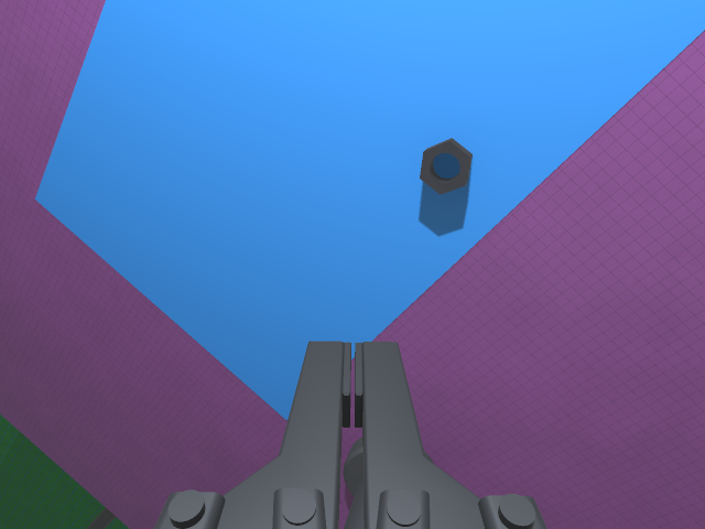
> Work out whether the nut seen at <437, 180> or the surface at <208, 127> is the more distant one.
The surface at <208, 127>
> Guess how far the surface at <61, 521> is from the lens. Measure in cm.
207.0 cm
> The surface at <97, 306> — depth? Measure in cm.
48.6 cm
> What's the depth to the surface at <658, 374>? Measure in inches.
12.9 in
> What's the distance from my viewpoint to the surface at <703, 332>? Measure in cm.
30.8 cm
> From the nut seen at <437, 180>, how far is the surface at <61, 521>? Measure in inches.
101.5 in
